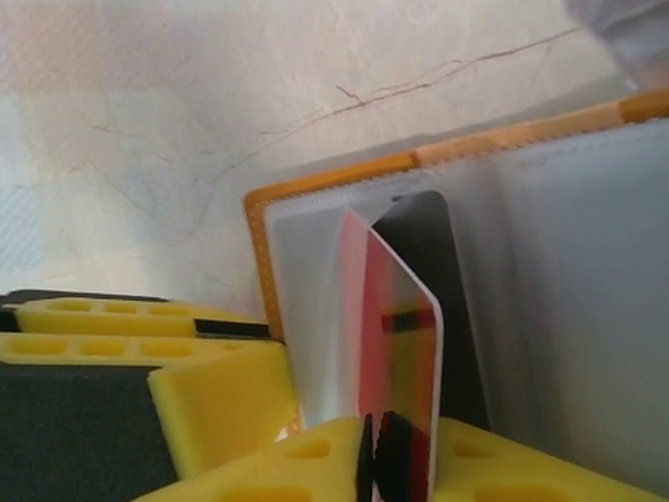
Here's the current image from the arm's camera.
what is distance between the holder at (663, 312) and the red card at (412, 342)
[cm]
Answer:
~3.4 centimetres
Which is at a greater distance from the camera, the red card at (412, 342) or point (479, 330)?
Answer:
point (479, 330)
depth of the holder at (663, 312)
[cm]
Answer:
~7.7 centimetres
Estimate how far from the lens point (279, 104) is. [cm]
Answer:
~13.6 centimetres
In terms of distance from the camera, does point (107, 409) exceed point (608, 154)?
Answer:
yes
